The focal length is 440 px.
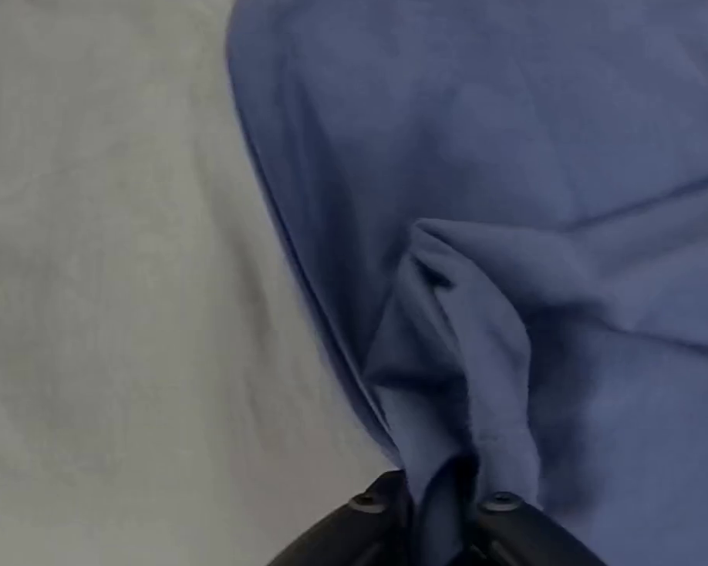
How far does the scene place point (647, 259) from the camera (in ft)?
0.346

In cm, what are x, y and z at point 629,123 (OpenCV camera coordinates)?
(9.0, -5.4, 12.0)

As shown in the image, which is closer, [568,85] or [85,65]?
[568,85]

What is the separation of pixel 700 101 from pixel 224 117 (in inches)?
6.99

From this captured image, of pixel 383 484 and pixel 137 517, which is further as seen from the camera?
pixel 137 517

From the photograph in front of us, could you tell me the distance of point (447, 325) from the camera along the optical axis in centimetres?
10.8

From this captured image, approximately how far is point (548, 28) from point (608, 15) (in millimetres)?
30

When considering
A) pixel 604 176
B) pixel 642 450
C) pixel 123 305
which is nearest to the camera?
pixel 642 450

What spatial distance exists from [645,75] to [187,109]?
0.571ft

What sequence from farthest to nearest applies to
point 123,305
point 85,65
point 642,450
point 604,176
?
point 85,65, point 123,305, point 604,176, point 642,450

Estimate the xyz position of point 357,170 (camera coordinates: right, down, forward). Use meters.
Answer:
(0.001, -0.034, 0.132)

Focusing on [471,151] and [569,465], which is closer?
[569,465]

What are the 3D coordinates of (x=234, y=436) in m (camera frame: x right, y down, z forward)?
(-0.035, 0.044, 0.120)

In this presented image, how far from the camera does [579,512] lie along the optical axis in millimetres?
94

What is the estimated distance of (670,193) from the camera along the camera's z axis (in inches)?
4.39

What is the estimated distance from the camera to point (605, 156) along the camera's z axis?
11.9 centimetres

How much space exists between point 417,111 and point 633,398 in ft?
0.356

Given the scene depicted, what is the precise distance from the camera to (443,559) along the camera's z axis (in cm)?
8.0

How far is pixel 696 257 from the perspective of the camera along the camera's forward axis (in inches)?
4.04

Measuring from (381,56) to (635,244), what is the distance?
0.348ft

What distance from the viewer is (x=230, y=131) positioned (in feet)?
0.491

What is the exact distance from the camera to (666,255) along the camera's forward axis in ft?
0.343

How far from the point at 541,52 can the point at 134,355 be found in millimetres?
174
